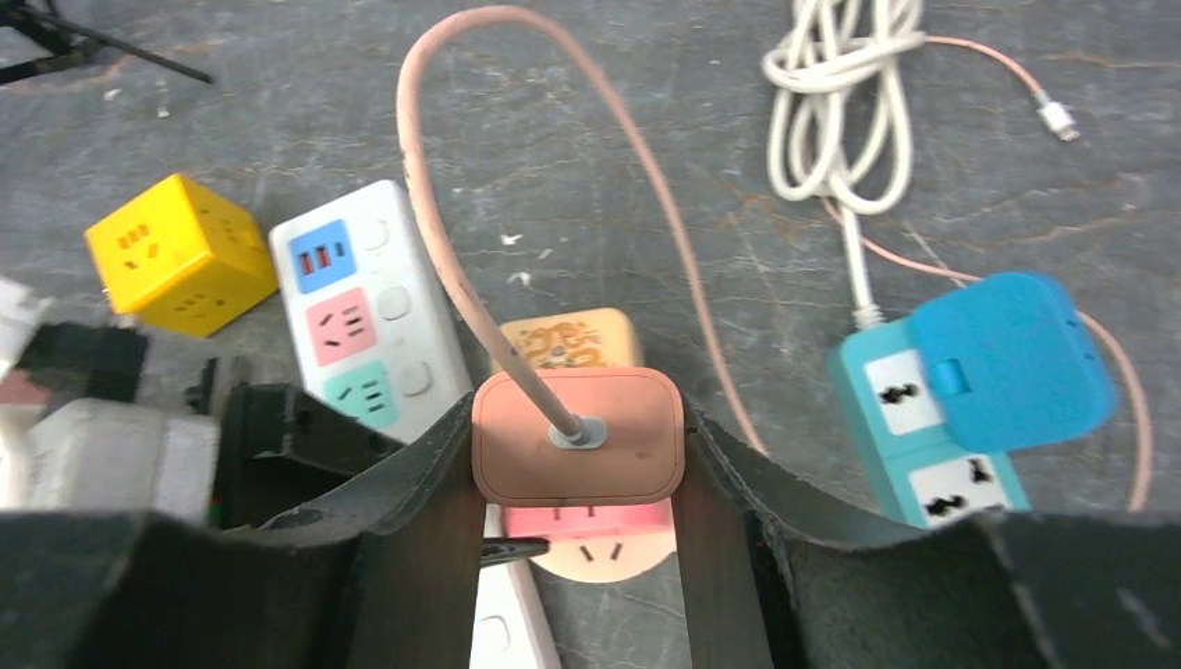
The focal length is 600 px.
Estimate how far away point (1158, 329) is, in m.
0.278
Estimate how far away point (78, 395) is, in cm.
10.6
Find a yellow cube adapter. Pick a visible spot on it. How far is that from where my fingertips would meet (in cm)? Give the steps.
Where the fingertips would meet: pixel (581, 404), depth ≈ 15.0 cm
Yellow cube adapter: pixel (178, 247), depth ≈ 30.5 cm
Ahead = object depth − fingertip depth = 30.5 − 15.0 = 15.5 cm
Right of the fingertips ≈ -20.7 cm
Down from the fingertips ≈ -6.2 cm
Total distance = √(ahead² + right² + down²) = √(15.5² + (-20.7)² + (-6.2)²) = 26.6 cm
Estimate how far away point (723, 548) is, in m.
0.088
